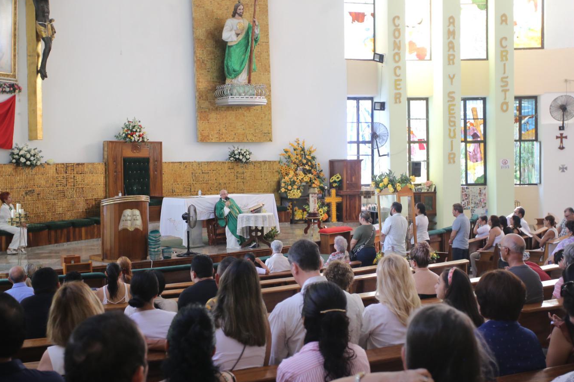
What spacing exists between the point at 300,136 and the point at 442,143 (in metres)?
3.80

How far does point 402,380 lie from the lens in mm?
1611

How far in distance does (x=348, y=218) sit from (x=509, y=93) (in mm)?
5796

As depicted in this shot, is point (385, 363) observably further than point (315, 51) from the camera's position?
No

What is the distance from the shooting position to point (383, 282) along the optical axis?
143 inches

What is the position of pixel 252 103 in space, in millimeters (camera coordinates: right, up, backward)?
(-757, 1936, -13665)

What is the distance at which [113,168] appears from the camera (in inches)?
487

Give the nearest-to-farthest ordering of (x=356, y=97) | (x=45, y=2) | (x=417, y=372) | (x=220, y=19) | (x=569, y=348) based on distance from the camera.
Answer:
1. (x=417, y=372)
2. (x=569, y=348)
3. (x=45, y=2)
4. (x=220, y=19)
5. (x=356, y=97)

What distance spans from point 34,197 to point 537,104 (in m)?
13.4

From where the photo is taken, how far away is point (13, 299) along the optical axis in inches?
86.1

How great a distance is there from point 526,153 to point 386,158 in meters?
4.40

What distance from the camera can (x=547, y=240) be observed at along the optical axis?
9.97 m

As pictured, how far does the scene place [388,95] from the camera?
619 inches

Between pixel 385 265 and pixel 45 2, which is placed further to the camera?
pixel 45 2

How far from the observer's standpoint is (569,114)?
54.2 feet

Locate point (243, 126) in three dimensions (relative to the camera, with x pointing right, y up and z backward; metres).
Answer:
(-1.01, 1.50, -14.31)

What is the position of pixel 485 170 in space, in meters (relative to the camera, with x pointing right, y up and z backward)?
(5.46, 0.56, -17.03)

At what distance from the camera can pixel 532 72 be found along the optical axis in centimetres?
1702

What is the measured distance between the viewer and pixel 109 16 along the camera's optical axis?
12.6 meters

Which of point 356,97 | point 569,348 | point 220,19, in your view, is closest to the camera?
point 569,348

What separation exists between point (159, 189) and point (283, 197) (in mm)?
2957

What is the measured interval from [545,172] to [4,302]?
1676 cm

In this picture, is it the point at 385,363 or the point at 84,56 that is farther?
the point at 84,56
